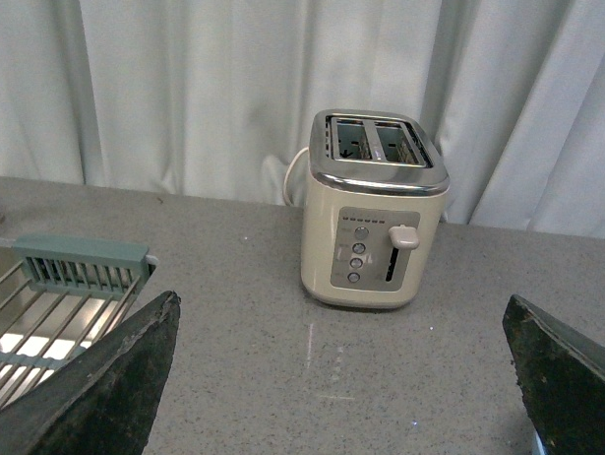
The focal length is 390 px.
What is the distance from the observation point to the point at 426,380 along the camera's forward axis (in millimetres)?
410

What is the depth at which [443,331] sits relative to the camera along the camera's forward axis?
1.532ft

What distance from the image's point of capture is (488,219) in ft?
2.161

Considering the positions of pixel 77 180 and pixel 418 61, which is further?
pixel 77 180

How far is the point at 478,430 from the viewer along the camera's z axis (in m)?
0.366

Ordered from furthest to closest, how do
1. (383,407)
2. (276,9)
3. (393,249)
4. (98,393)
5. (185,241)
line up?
(185,241), (276,9), (393,249), (383,407), (98,393)

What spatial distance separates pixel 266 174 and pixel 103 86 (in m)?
0.281

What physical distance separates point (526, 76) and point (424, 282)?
0.328m

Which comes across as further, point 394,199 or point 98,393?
point 394,199

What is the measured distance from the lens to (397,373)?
0.415m

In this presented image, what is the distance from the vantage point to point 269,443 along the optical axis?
0.346 m

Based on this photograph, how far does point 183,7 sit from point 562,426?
618 millimetres

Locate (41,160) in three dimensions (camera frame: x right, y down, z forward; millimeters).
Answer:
(-455, -118, 681)

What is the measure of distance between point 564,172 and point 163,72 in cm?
64.1

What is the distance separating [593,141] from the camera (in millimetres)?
578

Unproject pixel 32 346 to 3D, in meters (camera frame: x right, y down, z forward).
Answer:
(-0.332, 0.146, 0.476)

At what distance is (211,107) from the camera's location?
61.1cm

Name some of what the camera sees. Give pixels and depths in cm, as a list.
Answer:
- toaster (371, 219): 40.8 cm
